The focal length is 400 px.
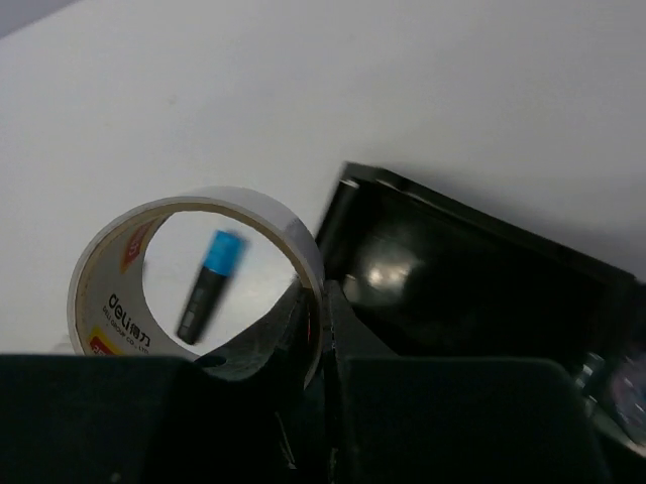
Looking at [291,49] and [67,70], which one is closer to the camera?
[291,49]

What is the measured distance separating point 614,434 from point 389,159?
0.738 ft

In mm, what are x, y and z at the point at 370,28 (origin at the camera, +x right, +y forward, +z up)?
(32, 321, 172)

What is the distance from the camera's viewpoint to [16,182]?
17.62 inches

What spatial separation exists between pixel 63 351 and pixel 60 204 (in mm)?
157

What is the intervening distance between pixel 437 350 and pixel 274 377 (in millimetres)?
243

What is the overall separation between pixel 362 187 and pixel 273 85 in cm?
14.4

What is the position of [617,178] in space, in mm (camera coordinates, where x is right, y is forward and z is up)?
(190, 261, 40)

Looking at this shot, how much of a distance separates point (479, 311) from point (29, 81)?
535mm

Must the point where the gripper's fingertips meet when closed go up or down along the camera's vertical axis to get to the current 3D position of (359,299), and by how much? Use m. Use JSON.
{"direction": "down", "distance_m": 0.029}

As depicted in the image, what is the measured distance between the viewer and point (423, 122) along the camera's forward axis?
0.996 feet

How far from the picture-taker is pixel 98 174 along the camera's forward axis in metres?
0.408

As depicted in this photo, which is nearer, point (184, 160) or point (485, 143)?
point (485, 143)

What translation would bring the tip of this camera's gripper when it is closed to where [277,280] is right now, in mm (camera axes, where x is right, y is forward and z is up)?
(-41, 188, -16)

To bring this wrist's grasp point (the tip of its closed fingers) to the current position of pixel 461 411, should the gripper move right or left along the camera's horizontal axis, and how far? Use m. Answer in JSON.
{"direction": "right", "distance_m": 0.016}

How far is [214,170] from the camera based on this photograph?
36.2cm

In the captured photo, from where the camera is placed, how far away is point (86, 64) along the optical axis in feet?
1.383

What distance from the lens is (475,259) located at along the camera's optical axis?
280 mm

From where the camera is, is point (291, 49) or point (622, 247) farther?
point (291, 49)

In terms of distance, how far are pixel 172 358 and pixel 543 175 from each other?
295 millimetres

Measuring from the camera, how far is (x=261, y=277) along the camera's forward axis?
0.342m

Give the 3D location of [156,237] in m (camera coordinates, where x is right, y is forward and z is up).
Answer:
(-0.169, 0.380, 0.002)

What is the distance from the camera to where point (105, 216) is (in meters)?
0.402

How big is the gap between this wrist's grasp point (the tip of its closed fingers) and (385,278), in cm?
16.3

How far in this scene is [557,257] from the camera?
0.658 feet

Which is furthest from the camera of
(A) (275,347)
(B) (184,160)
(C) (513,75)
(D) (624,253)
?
(B) (184,160)

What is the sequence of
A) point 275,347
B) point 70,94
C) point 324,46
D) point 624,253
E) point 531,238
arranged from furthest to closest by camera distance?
1. point 70,94
2. point 324,46
3. point 624,253
4. point 531,238
5. point 275,347
